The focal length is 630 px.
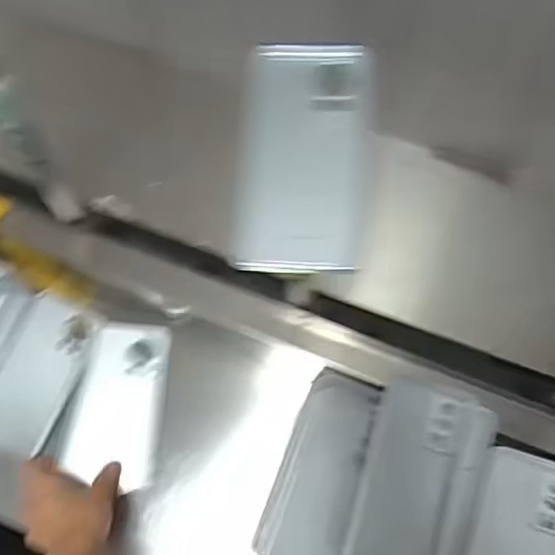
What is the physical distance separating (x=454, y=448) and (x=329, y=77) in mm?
325

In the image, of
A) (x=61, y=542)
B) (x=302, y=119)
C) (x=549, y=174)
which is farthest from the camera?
(x=549, y=174)

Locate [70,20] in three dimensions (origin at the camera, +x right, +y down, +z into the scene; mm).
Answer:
(-235, -291, 716)

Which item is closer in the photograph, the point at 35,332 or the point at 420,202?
the point at 35,332

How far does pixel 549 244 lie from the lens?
65.6cm

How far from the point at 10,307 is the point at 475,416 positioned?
46.6 centimetres

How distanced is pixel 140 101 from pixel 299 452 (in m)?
0.474

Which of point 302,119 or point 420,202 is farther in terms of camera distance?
point 420,202

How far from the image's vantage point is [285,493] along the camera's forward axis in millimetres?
520

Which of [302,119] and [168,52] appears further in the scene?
[168,52]

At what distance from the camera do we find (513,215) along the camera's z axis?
674mm

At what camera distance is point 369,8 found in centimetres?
65.8

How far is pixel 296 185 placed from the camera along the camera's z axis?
410 mm

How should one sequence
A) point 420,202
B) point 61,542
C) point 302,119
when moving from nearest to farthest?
point 302,119 → point 61,542 → point 420,202

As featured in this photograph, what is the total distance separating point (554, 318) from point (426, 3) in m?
0.338

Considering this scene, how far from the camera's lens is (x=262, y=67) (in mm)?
422

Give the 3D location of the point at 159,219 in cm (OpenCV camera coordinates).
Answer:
(-12.4, -6.1, 66.4)

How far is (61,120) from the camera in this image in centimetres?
74.6

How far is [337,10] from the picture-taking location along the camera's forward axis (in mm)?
685

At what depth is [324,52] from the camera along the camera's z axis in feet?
1.411

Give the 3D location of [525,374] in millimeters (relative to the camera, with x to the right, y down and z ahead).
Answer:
(235, 93, 605)

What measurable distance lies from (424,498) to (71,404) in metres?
0.366

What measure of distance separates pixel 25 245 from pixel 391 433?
0.425m
